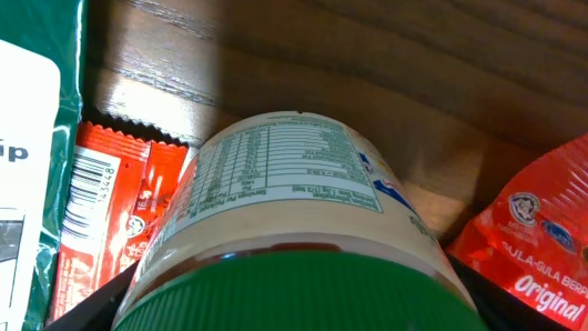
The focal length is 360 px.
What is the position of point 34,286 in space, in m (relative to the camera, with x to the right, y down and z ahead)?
(-0.082, 0.038, 0.111)

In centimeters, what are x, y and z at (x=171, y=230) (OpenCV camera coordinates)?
(-2.4, 1.2, 6.9)

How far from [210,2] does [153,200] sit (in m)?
0.059

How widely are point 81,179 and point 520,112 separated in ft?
0.425

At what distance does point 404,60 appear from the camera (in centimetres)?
9.8

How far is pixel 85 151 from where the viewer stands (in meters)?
0.098

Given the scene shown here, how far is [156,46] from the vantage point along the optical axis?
9.2 cm

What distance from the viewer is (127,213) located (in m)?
0.107

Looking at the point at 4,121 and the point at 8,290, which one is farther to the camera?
the point at 8,290

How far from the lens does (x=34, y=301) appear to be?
114 millimetres

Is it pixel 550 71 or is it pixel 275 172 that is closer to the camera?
pixel 275 172

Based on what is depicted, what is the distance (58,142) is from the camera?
3.60 inches

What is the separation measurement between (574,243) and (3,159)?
155mm

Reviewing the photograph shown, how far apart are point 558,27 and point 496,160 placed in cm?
4.0

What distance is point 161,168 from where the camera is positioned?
0.105 meters

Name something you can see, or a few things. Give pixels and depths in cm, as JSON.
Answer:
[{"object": "red pouch", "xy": [553, 244], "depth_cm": 9.9}]

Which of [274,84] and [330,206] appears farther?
[274,84]

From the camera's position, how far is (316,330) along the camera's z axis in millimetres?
46
